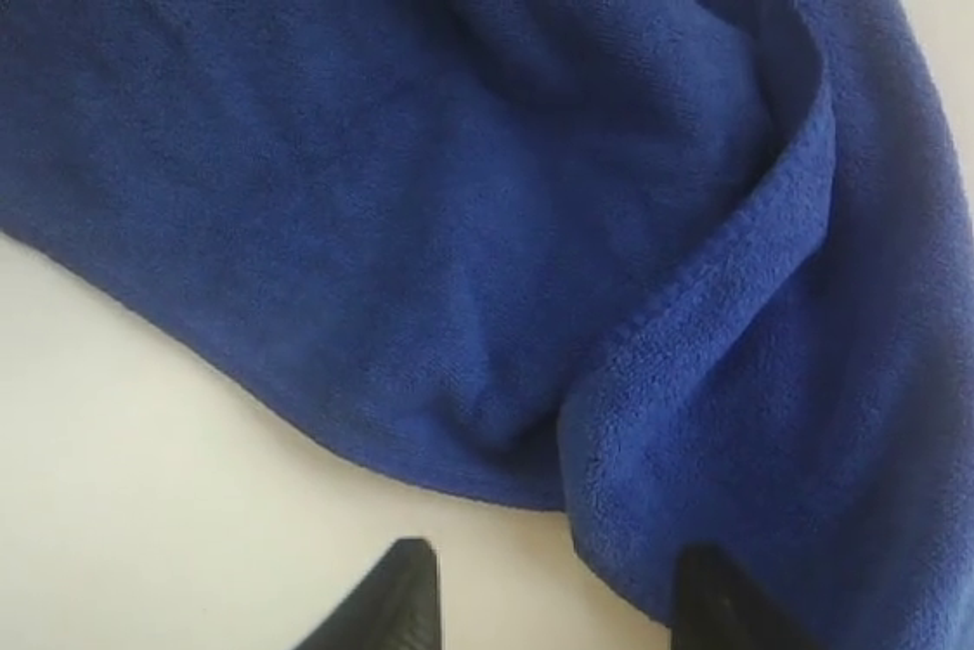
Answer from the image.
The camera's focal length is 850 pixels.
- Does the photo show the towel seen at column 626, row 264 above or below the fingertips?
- Above.
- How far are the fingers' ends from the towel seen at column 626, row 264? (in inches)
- 5.3 in.
